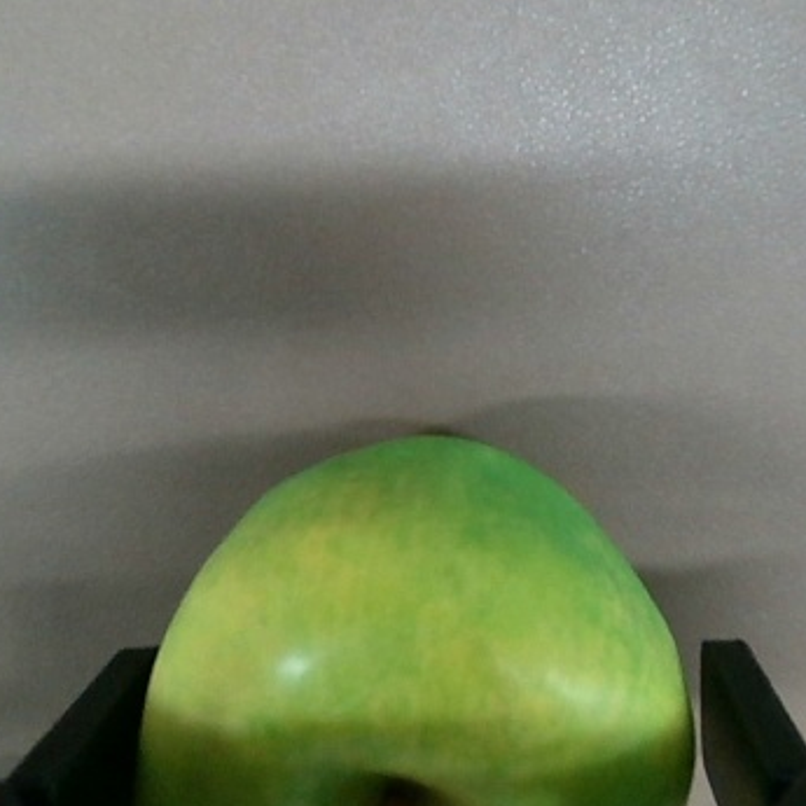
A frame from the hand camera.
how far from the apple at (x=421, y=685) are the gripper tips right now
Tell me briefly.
Something like 2.2in.
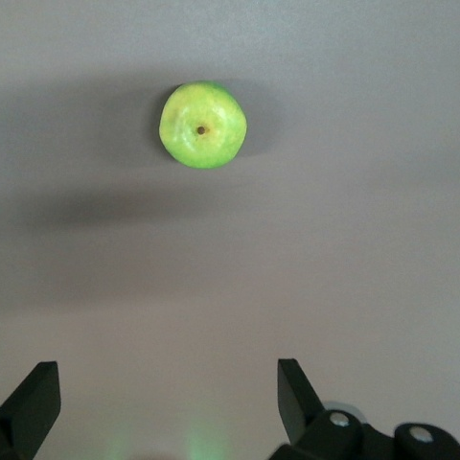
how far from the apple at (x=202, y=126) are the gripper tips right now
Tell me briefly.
Something like 9.0in.
